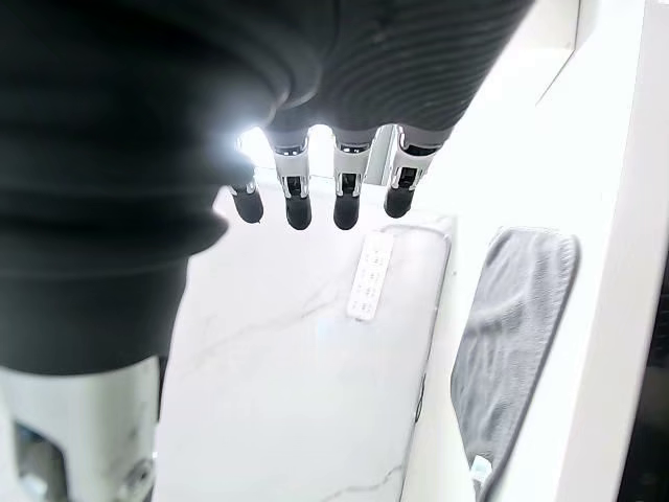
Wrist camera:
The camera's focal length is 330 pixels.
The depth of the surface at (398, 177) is 149 mm.
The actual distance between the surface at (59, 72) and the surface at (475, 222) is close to 671 mm.
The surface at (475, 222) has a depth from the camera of 622 mm.
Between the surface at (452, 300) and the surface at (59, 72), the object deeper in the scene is the surface at (452, 300).
